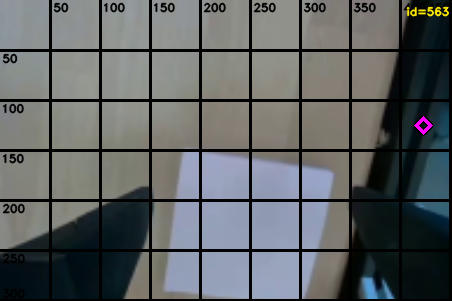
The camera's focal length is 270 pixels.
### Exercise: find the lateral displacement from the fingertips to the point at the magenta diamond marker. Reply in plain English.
9.2 cm right.

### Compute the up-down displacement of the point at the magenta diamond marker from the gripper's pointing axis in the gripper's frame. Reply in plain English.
Jog 2.1 cm up.

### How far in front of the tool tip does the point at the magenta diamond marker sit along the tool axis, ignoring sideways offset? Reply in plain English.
Around 3.9 cm to go.

